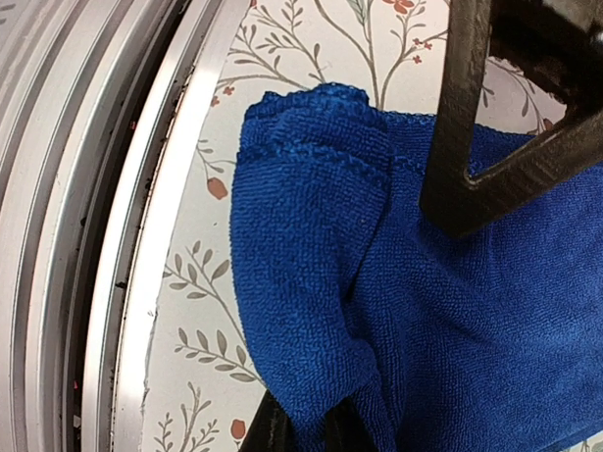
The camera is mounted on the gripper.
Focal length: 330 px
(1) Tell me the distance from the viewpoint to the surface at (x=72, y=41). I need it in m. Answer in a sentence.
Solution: The depth is 0.116 metres.
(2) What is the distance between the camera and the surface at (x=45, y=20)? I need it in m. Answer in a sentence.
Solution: That's 0.116 metres.
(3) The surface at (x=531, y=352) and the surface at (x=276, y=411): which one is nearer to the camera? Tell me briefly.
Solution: The surface at (x=276, y=411), it seems.
